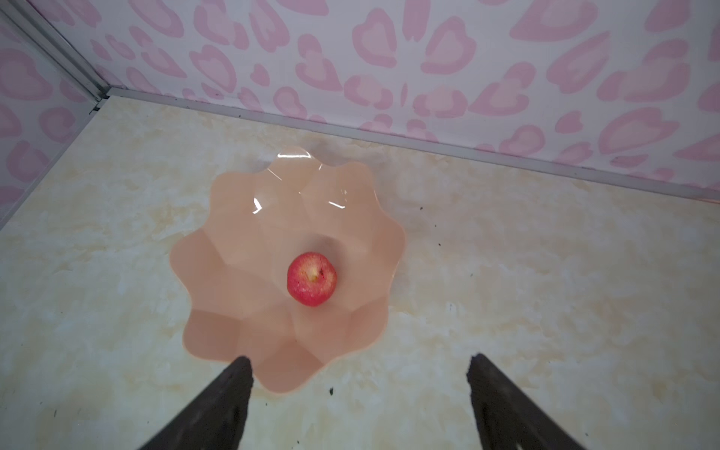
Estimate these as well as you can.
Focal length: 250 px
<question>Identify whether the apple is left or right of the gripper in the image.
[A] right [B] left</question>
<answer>B</answer>
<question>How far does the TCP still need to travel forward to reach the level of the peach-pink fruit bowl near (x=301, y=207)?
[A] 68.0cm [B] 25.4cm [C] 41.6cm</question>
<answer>B</answer>
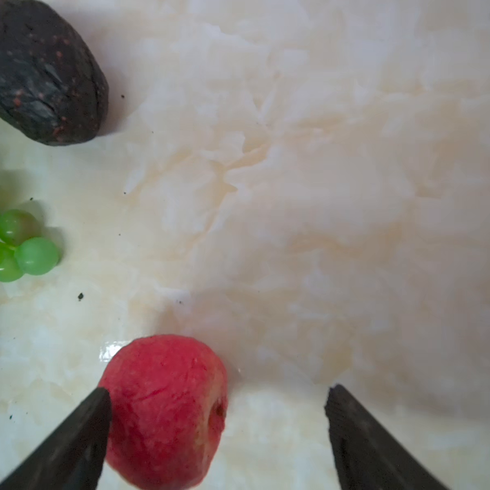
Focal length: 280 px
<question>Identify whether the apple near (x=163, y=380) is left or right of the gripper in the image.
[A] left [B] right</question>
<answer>A</answer>
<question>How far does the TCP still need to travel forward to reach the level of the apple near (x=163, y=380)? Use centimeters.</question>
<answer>0.5cm.</answer>
